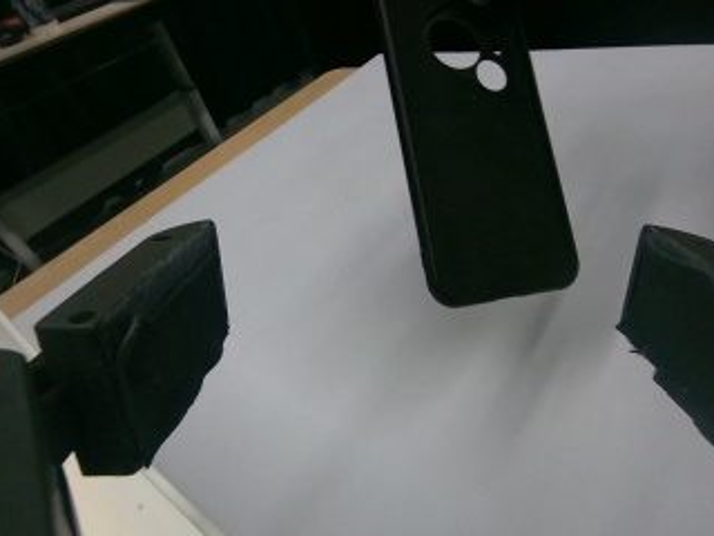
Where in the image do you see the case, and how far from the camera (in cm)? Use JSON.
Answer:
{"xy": [478, 168], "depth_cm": 22.0}

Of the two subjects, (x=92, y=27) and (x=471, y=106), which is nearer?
(x=471, y=106)

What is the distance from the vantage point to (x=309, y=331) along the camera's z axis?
1.010 ft

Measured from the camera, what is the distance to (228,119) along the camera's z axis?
244.2cm

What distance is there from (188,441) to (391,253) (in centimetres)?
17.2

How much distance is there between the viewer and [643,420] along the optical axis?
0.206m

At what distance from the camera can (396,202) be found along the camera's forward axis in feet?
1.285

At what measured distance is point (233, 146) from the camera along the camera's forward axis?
24.33 inches

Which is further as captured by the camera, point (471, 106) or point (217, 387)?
point (217, 387)

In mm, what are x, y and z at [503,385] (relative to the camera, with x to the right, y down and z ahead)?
(74, 59, 240)

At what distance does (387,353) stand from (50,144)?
1.990 meters

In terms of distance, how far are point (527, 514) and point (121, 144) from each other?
6.080ft

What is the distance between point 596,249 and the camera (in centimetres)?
29.0

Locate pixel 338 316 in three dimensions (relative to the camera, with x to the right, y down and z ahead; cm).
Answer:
(-1.1, 3.1, 31.2)

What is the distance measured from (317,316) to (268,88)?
2.474m

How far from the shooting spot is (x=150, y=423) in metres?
0.077

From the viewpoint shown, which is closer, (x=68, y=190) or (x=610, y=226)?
(x=610, y=226)

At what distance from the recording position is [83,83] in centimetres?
188.0
